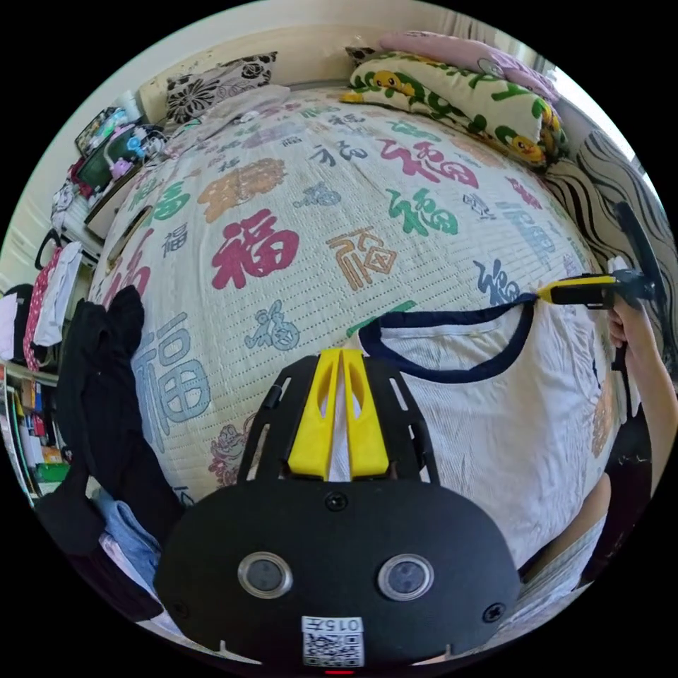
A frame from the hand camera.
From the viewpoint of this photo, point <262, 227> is 26.1 centimetres away.
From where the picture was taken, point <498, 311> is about 22.2 centimetres away.
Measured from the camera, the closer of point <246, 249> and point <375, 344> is point <375, 344>.
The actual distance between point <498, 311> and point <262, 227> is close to 36.8 centimetres.
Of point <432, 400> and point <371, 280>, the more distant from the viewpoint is point <371, 280>.
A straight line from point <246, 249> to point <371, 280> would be 18.7 centimetres long.
